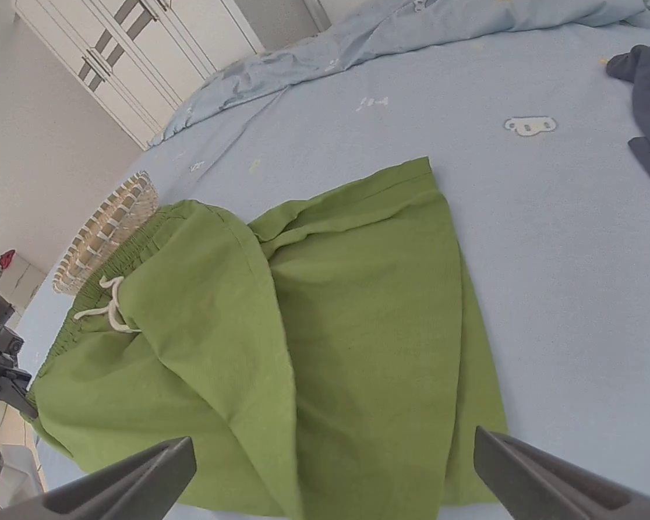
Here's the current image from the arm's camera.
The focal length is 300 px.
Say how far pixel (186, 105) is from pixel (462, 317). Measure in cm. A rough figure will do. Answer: Close to 122 cm.
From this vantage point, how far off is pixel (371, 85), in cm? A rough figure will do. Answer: 47 cm, roughly.
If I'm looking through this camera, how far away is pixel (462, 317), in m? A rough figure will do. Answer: The camera is 0.17 m from pixel (462, 317).
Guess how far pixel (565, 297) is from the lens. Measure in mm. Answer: Estimated at 150 mm.
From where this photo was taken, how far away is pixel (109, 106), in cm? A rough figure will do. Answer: I'd say 184 cm.
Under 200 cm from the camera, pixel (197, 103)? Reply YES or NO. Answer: YES.
